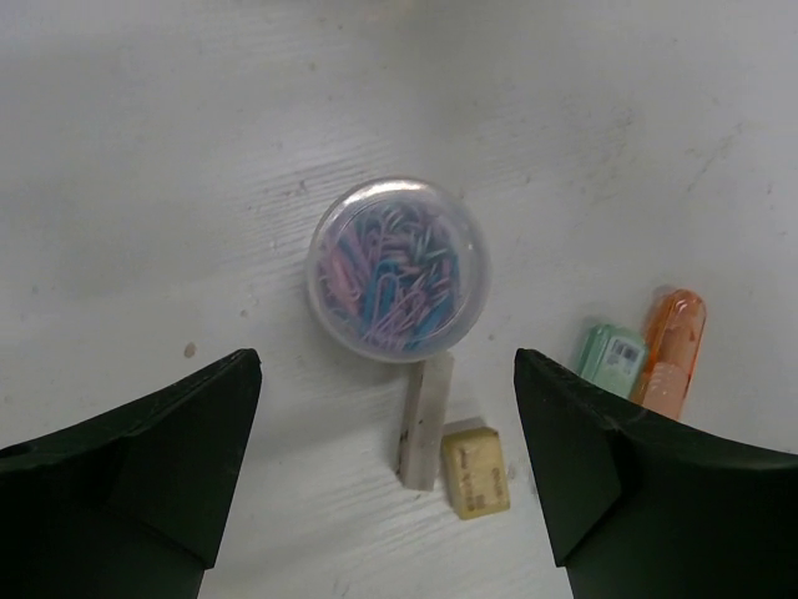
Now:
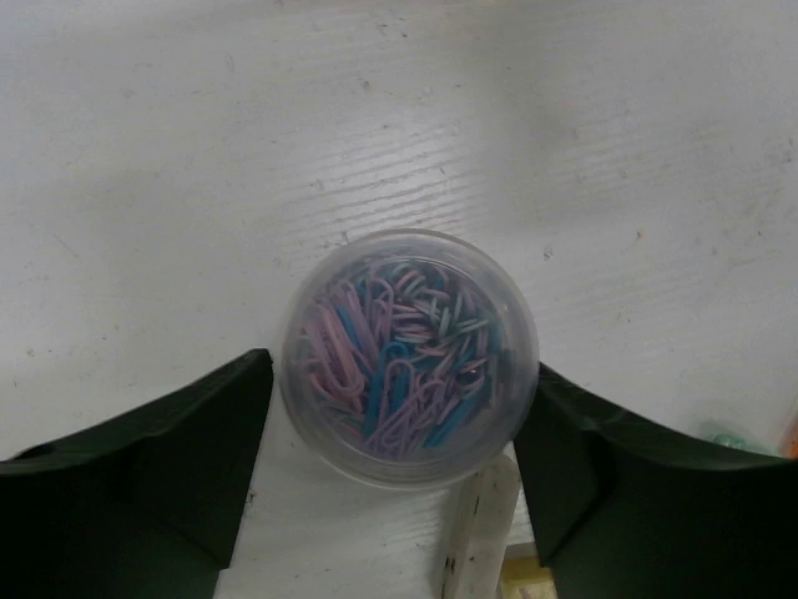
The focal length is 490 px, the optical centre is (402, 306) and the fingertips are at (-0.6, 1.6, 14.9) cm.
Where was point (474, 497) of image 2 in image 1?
[419, 379]
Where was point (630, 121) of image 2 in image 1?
[514, 94]
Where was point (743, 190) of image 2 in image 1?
[600, 145]
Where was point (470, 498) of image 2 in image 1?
[417, 381]
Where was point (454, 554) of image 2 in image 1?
[407, 425]
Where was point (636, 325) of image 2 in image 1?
[531, 246]
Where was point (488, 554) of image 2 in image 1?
[433, 418]
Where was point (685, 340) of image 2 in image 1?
[567, 257]
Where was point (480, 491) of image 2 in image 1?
[423, 374]
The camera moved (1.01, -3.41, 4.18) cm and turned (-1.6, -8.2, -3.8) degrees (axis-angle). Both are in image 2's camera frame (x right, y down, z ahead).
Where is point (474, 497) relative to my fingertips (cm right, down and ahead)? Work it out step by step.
Match in image 1: (419, 379)
Lens distortion: small
With the camera's turn undone = (419, 379) rotated by (1.6, 8.2, 3.8) degrees = (485, 369)
Disparity in y = 369 - 497 = -128 px
Pixels from centre = 369 - 306 = 63 px
Depth = (focal length × move down - pixels from centre × move ahead) / disparity = (490 × (-3.41) - 63 × 4.18) / (-128) = (-1670.9 - 263.34) / (-128) = -1934.24 / (-128) = 15.1 cm
Right of the camera = (x - centre x) × depth / focal length = (474 - 402) × 15.1 / 490 = 2.2 cm
Down from the camera = (y - centre y) × depth / focal length = (497 - 306) × 15.1 / 490 = 5.9 cm
Offset = (right, down, depth) - fingertips = (2.2, 5.9, 15.1) - (-0.6, 1.6, 14.9) = (2.8, 4.3, 0.2) cm
Would the fingertips close on that exact spot? no
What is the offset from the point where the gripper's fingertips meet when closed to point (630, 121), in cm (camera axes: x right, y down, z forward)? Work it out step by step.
Match in image 1: (514, 94)
Lens distortion: small
With the camera's turn undone = (514, 94) rotated by (1.6, 8.2, 3.8) degrees = (608, 78)
Disparity in y = 78 - 121 = -43 px
Pixels from centre = 78 - 306 = -228 px
Depth = (focal length × move down - pixels from centre × move ahead) / disparity = (490 × (-3.41) - (-228) × 4.18) / (-43) = (-1670.9 - (-953.04)) / (-43) = -717.86 / (-43) = 16.7 cm
Right of the camera ≈ 7.9 cm
Down from the camera ≈ -6.4 cm
Offset = (right, down, depth) - fingertips = (7.9, -6.4, 16.7) - (-0.6, 1.6, 14.9) = (8.5, -8.0, 1.8) cm
Would the fingertips close on that exact spot? no
